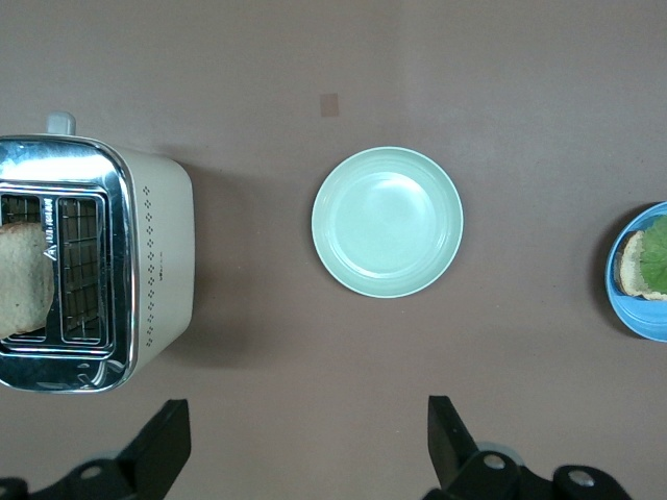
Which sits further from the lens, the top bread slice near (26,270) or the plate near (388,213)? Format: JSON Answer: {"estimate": "plate"}
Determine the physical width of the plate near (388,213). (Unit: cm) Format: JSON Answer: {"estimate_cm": 19.8}
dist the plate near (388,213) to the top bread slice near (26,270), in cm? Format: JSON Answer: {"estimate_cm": 40.2}
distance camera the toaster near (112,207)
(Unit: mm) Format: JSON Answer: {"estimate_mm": 367}
